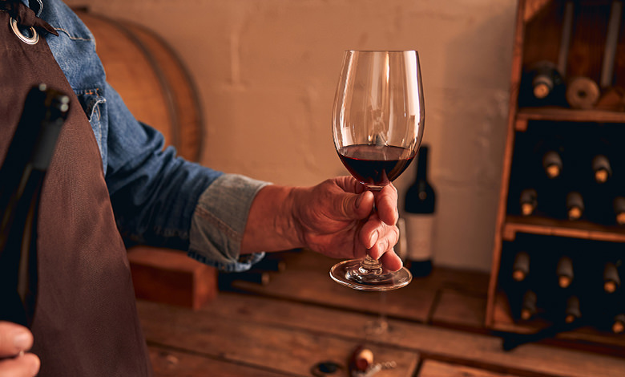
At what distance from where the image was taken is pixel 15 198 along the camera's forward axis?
1.01 ft

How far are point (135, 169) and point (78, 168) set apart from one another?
0.25 metres

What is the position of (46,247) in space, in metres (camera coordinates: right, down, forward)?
(-0.32, 0.07, 0.59)

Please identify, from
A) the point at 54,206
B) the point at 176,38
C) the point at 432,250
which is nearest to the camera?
the point at 54,206

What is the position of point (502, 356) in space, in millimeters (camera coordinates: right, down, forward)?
(433, 382, 1118)

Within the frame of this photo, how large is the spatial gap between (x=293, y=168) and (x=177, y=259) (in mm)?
600

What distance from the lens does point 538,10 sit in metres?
1.09

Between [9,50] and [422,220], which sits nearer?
[9,50]

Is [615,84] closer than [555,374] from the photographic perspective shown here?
No

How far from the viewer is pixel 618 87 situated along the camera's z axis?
1264 millimetres

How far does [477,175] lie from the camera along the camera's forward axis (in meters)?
1.58

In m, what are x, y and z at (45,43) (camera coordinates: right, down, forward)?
(-0.36, -0.19, 0.66)

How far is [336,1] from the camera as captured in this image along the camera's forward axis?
1.61 meters

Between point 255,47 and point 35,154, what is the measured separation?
1.54m

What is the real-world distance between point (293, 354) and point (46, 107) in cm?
89

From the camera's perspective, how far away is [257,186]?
0.90 m

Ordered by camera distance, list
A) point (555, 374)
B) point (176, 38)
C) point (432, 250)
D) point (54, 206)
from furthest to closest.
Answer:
point (176, 38), point (432, 250), point (555, 374), point (54, 206)

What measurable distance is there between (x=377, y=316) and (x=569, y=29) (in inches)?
38.2

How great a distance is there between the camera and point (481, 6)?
57.7 inches

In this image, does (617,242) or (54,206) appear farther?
(617,242)

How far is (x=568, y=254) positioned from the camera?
4.52ft

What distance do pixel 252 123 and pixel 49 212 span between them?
1269 millimetres

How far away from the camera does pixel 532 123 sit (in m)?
1.41
